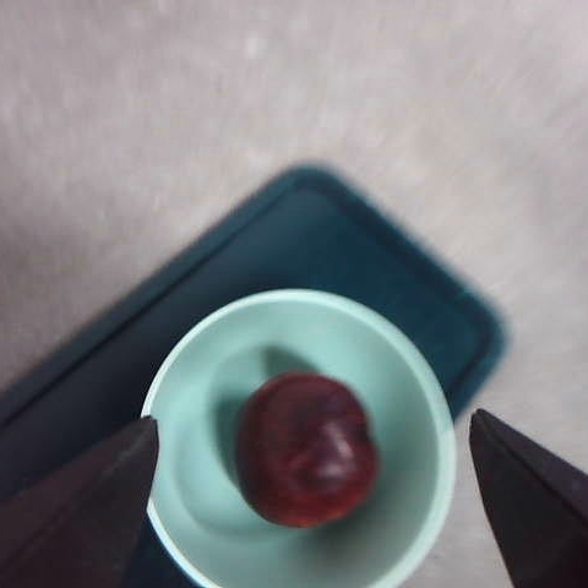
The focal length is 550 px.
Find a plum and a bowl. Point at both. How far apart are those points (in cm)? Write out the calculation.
Plum: pixel (304, 448), depth ≈ 21.3 cm
Bowl: pixel (190, 369), depth ≈ 23.6 cm
Gap in the image plane ≈ 5.6 cm
Depth gap = 23.6 - 21.3 = 2.3 cm
Straight-line distance = sqrt(gap in the image plane^2 + depth gap^2) = sqrt(5.6^2 + 2.3^2) = 6.1 cm
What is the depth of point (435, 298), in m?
0.314
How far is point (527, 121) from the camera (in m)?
0.387
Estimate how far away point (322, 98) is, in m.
0.361
